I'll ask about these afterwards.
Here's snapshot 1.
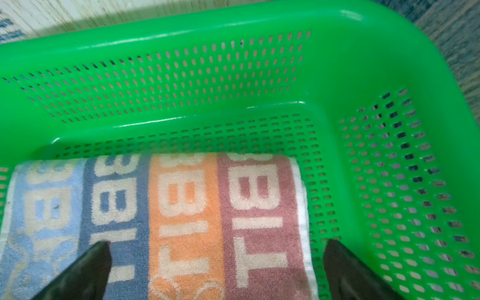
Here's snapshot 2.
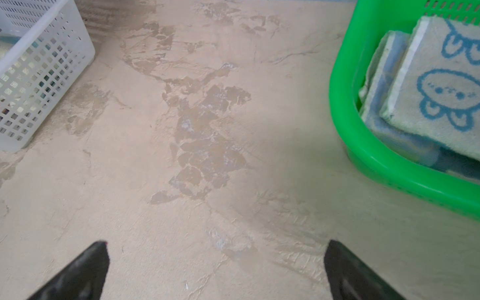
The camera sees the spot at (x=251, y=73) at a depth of 30.2 cm.
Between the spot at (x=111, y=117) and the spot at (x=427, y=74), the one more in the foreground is the spot at (x=427, y=74).
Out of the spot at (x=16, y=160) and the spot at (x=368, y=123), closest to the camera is the spot at (x=368, y=123).
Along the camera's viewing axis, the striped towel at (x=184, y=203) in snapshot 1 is 19.0 cm out.
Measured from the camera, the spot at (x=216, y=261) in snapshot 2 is 22.3 cm away.
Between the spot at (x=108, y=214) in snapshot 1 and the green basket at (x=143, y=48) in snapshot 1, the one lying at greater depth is the spot at (x=108, y=214) in snapshot 1.
